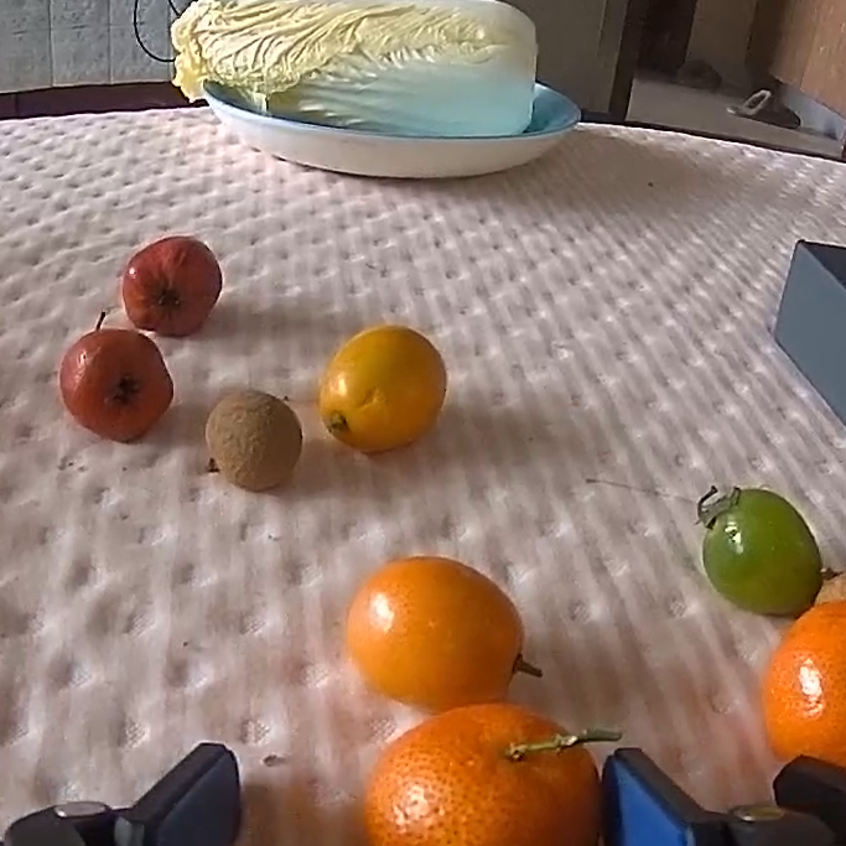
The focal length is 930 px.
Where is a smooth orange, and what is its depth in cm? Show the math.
Position in the image: (435, 632)
Endpoints: (351, 661), (517, 607)
Size in the image = sqrt((517 - 351)^2 + (661 - 607)^2) = 175 px
True size: about 3.4 cm
Depth = focal length * true size / size in the image = 930 * 3.4 / 175 = 18.1 cm
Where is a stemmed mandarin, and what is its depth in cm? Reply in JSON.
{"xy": [484, 809], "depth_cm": 13.9}
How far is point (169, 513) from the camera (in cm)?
22.5
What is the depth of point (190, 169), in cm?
41.9
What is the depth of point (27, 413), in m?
0.25
